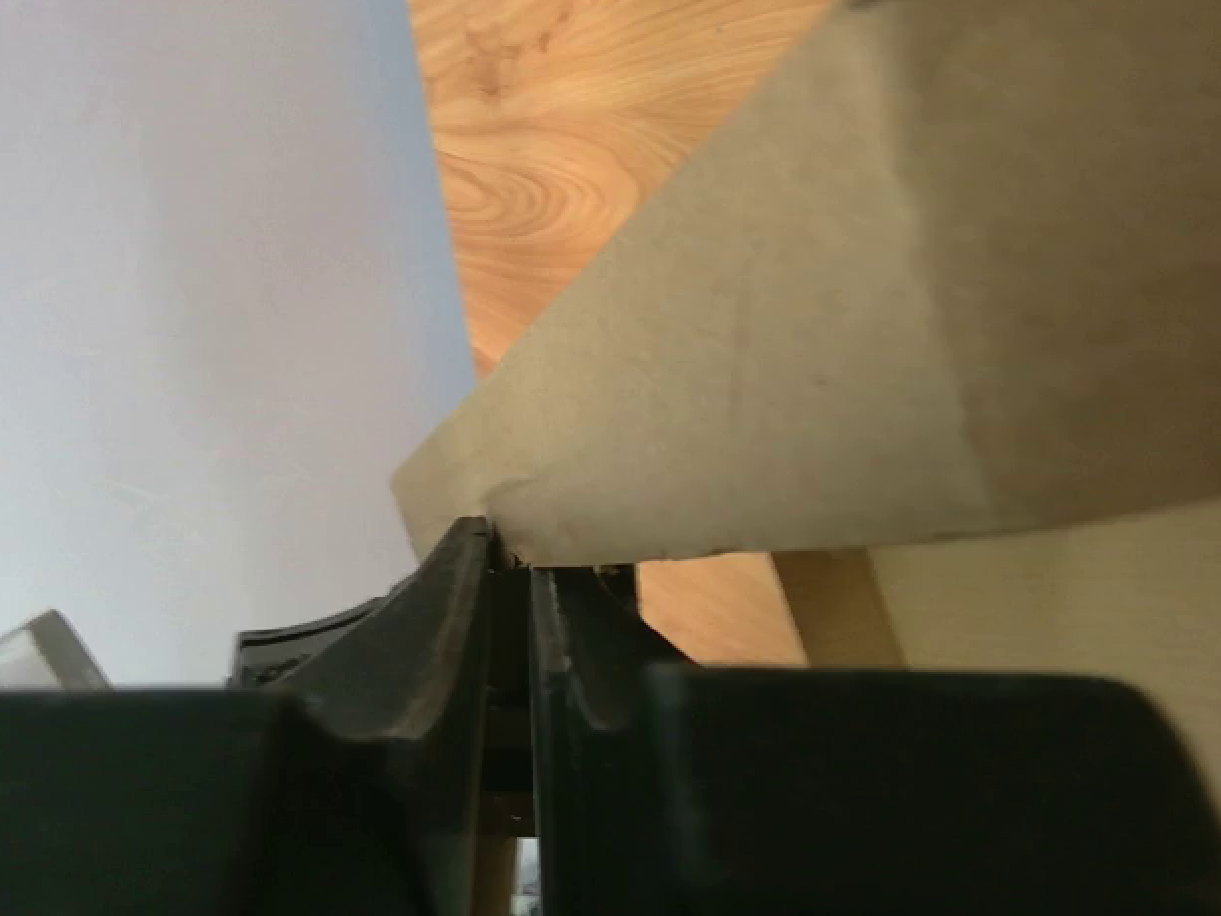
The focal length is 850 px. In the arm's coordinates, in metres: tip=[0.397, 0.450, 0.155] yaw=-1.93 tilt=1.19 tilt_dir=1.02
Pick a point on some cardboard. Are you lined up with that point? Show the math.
Cardboard: at (970, 308)
Spot straight below the gripper: (1043, 367)
Gap right in the image ≈ 0.070 m, after correcting for the viewing angle (in raw pixels, the point is left of the landing spot)
Gap up in the image ≈ 0.084 m
Image right, in the arm's axes = (cos(yaw), sin(yaw)) = (cos(-1.93), sin(-1.93)) = (-0.352, -0.936)
Image up, in the arm's axes = (-sin(yaw), cos(yaw)) = (0.936, -0.352)
Move = gap right * image right + gap up * image up = 0.070 * (-0.352, -0.936) + 0.084 * (0.936, -0.352) = (0.054, -0.095) m
New position = tip + move = (0.397, 0.450) + (0.054, -0.095) = (0.451, 0.355) m
Length of the move = sqrt(0.054^2 + (-0.095)^2) = 0.109 m
Lined up (within 0.02 m)? 0.109 >= 0.02, so no
